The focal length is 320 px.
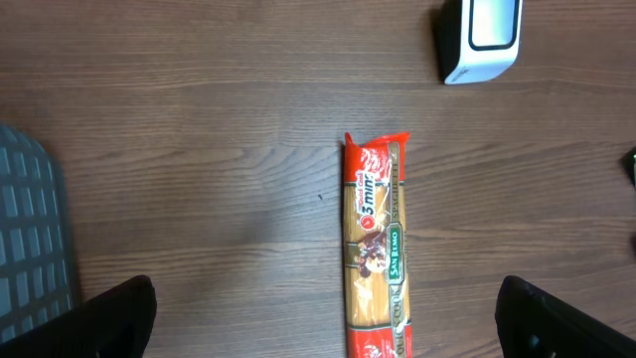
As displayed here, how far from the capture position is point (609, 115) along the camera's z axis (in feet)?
1.744

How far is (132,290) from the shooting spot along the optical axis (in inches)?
3.22

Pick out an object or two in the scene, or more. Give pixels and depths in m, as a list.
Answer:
- grey gridded plastic basket (29, 248): 0.276 m

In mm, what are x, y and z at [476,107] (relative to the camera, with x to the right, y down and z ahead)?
(238, -109, 488)

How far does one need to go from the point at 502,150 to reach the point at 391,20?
0.258 metres

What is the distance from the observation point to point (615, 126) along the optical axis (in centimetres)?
53.2

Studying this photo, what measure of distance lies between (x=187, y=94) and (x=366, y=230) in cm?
28.7

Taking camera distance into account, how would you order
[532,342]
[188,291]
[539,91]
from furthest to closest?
1. [539,91]
2. [188,291]
3. [532,342]

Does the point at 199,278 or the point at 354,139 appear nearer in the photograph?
the point at 199,278

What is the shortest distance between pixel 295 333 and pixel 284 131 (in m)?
0.264

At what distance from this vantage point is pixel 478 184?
479mm

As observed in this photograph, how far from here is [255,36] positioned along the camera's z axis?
1.431 feet

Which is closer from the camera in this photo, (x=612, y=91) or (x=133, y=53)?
(x=133, y=53)

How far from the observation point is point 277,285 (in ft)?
1.368

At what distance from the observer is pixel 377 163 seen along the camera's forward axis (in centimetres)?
41.2

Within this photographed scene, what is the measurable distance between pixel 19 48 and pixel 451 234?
605 millimetres

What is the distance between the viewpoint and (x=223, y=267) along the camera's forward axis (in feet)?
1.335

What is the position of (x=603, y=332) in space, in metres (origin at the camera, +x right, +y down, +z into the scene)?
(0.057, 0.031, 0.064)
